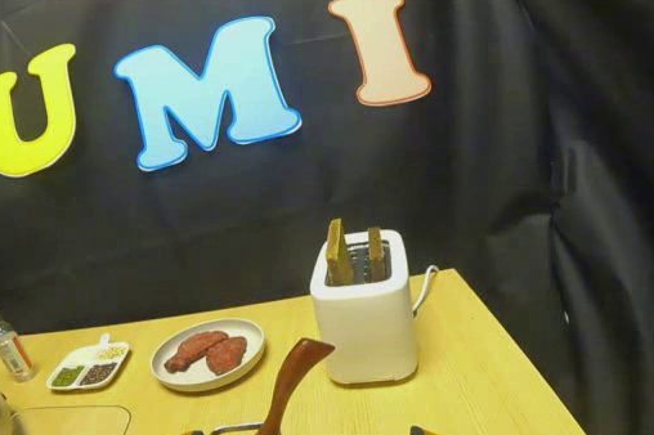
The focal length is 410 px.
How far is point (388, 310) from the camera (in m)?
0.477
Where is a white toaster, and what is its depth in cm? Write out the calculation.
Position in the image: (362, 312)
Edges: (315, 314), (411, 302)
Apparent size = √((411 − 315)² + (314 − 302)²) = 97 px
Actual size ≈ 11.7 cm
Distance = focal length × actual size ÷ apparent size = 410 × 11.7 ÷ 97 = 49.5 cm
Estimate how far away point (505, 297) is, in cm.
87.2
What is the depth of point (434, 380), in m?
0.495
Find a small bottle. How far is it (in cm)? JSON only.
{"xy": [1, 333], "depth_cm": 65.8}
